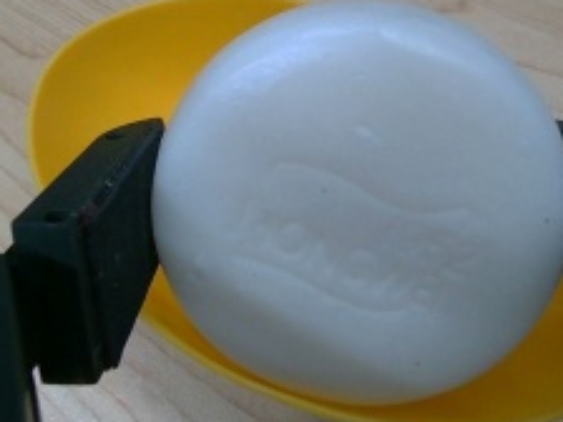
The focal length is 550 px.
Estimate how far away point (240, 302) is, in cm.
8.0
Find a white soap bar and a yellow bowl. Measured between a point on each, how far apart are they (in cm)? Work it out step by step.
White soap bar: pixel (363, 182), depth: about 7.6 cm
Yellow bowl: pixel (119, 76), depth: about 13.2 cm
Difference in the image plane: about 5.7 cm
Depth difference = 13.2 - 7.6 = 5.6 cm
Distance = sqrt(difference in the image plane^2 + depth difference^2) = sqrt(5.7^2 + 5.6^2) = 8.0 cm
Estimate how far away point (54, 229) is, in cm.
6.4
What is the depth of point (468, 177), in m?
0.075
